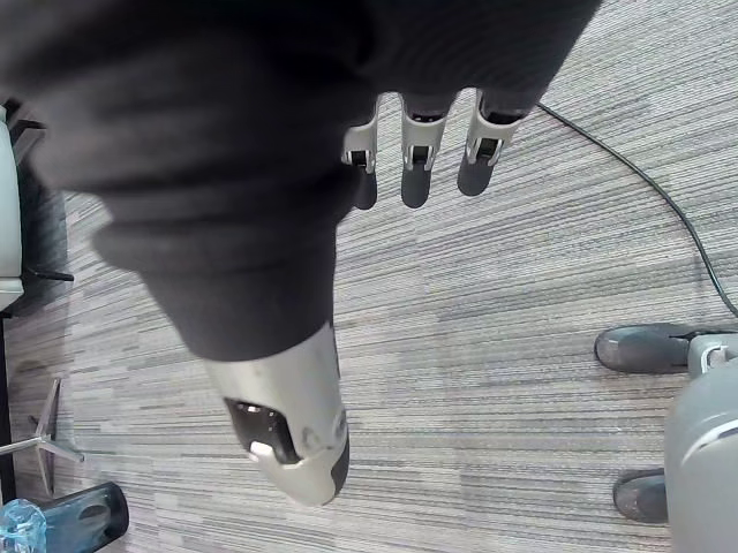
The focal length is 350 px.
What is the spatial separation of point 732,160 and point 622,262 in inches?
7.04

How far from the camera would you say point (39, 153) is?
0.045m

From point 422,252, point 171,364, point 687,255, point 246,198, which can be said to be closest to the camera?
point 246,198

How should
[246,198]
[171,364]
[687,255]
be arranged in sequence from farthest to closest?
[171,364] → [687,255] → [246,198]

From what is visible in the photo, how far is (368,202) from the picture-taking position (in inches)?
7.88

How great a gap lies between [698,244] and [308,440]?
2.034 ft

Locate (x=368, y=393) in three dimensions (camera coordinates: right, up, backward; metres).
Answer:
(0.016, -0.197, -0.658)

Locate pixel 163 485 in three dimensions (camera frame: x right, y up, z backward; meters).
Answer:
(-0.540, -0.540, -0.951)

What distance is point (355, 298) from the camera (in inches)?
26.95

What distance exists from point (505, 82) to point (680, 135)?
1.969 feet

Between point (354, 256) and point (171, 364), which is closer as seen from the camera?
point (354, 256)

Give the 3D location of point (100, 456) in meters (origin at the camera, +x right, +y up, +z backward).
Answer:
(-0.851, -0.551, -1.134)

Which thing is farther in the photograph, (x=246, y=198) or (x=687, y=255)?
(x=687, y=255)

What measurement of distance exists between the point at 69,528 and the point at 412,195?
142.5cm

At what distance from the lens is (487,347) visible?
0.562 meters

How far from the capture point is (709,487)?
0.177 metres

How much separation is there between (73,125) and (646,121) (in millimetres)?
662

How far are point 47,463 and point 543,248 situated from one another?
179.6 cm

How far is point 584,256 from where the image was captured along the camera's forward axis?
51.0cm

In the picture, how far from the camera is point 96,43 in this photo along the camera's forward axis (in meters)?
0.032

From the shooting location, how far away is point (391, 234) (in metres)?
0.656

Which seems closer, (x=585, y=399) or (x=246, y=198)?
(x=246, y=198)

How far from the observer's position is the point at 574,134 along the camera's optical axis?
52.7 cm
